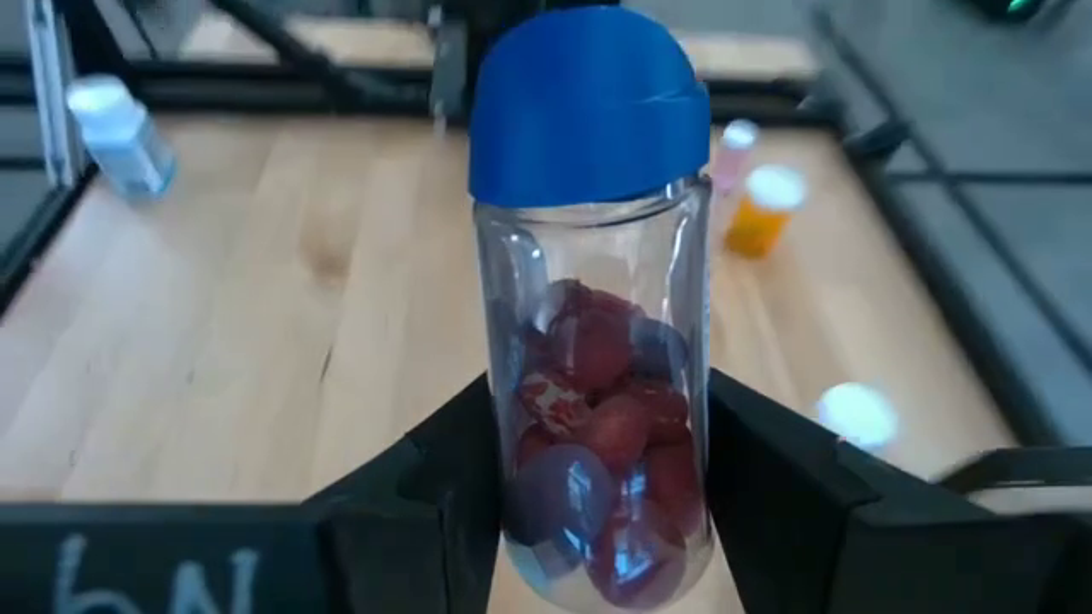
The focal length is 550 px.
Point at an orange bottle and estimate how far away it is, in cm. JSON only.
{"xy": [775, 186], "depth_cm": 43.3}
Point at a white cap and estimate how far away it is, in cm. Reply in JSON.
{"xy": [859, 417], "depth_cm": 29.7}
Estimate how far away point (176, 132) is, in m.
0.523
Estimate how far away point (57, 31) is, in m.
0.456
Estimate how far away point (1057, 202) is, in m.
1.879
